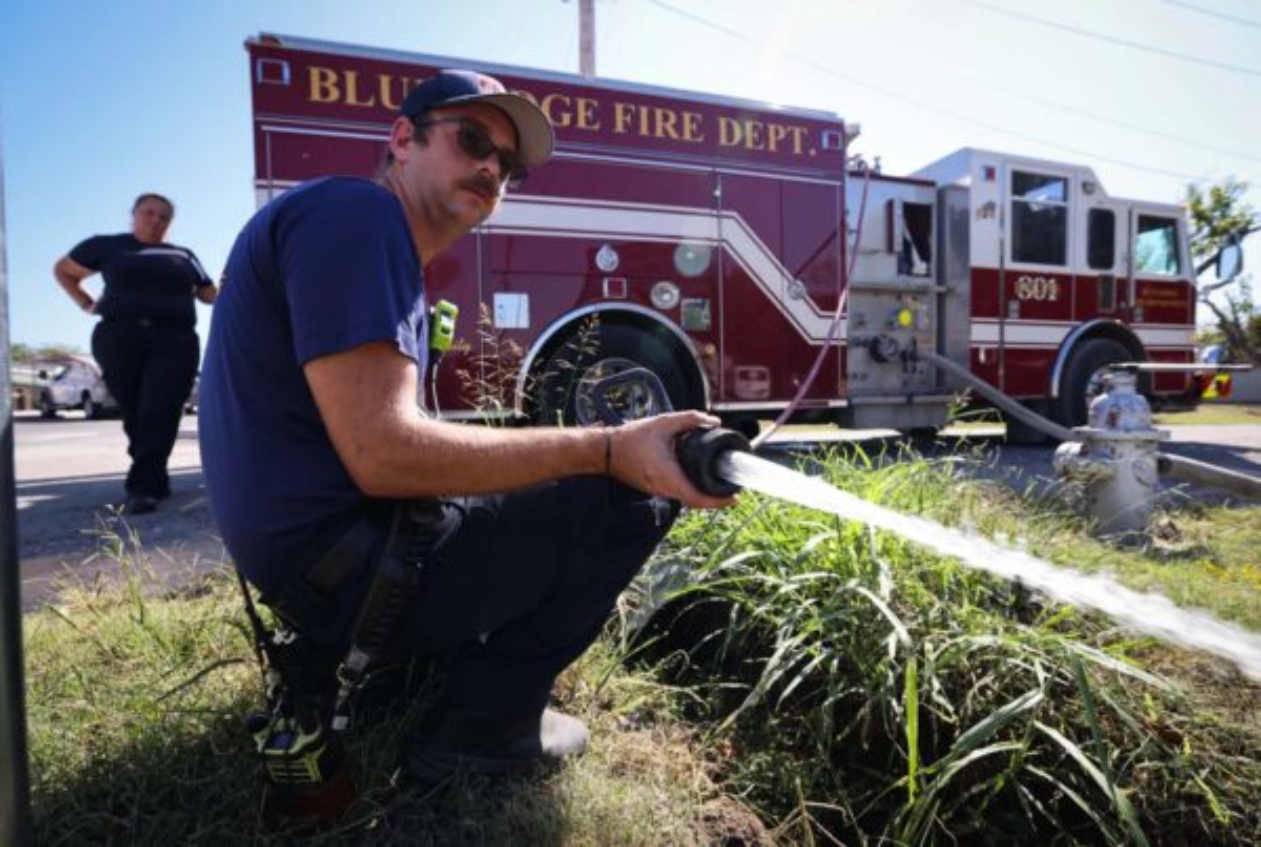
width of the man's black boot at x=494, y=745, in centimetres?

9.0 centimetres.

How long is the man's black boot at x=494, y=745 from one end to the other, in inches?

10.7 inches.

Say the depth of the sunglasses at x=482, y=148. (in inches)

58.3 inches.

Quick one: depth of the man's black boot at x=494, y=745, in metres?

1.306 metres.

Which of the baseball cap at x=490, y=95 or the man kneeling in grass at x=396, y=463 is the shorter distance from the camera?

The man kneeling in grass.

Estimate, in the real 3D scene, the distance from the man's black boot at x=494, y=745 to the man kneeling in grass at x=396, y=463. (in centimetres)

49.2 centimetres.

